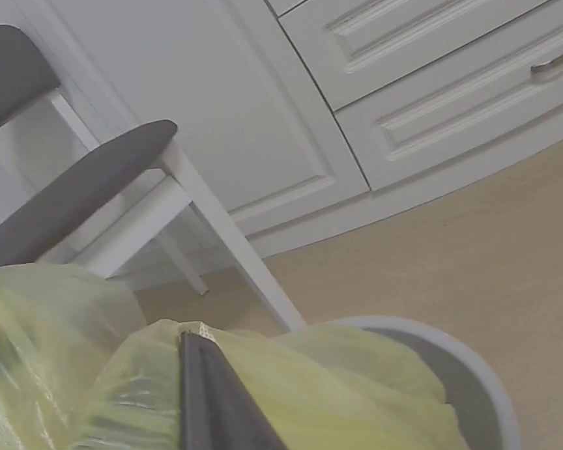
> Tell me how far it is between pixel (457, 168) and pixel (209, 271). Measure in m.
Roughly 0.608 m.
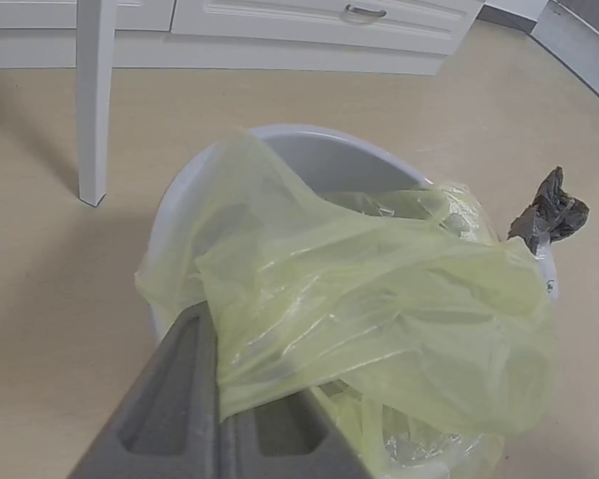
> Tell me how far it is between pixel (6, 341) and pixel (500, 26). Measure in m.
Roughly 2.485 m.
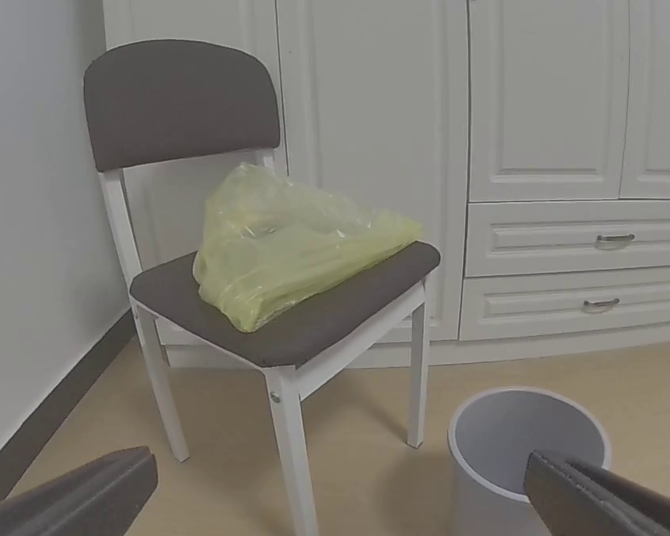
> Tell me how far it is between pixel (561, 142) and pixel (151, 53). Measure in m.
Roughly 0.854 m.
